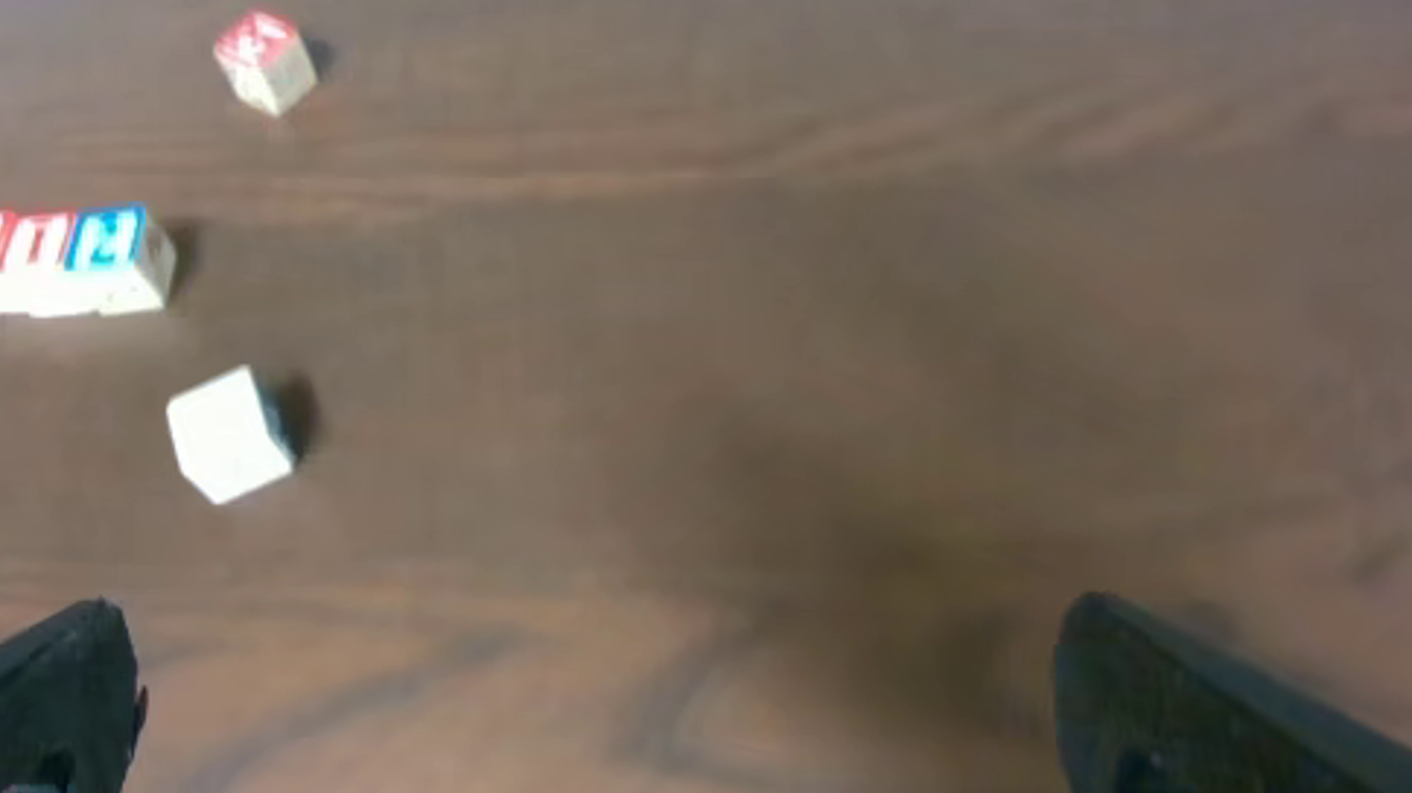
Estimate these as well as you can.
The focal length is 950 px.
**Question:** Jaw opening for the block near (223,415)?
**Answer:** 3.5 centimetres

**Question:** How far is the block near (223,415) from me, looking through this camera?
**Answer:** 32.6 centimetres

